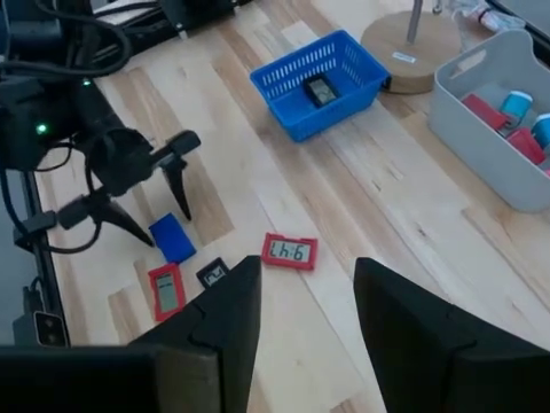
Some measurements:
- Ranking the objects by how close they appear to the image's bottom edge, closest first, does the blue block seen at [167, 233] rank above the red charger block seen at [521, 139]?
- yes
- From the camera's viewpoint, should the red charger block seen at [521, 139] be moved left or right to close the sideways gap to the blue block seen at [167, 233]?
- left
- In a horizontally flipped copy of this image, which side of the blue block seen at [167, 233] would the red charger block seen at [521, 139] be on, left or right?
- left
